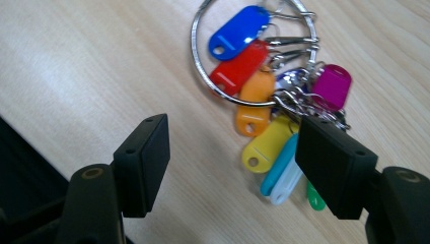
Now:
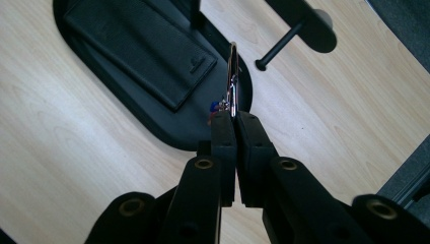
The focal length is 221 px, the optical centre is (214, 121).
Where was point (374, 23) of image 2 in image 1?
out of view
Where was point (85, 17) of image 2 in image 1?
out of view
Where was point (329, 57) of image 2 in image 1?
out of view
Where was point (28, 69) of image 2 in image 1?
out of view
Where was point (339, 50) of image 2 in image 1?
out of view
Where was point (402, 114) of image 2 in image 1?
out of view
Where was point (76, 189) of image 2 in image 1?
out of view
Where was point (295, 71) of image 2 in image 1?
out of view
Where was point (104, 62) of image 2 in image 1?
out of view
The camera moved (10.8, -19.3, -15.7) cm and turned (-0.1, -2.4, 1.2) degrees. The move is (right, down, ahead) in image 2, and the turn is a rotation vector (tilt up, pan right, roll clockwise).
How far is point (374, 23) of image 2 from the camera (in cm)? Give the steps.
Match in image 1: out of view, so can't triangulate
Estimated depth ≈ 34.3 cm
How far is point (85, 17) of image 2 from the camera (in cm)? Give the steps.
Match in image 1: out of view, so can't triangulate
Estimated depth ≈ 28.4 cm
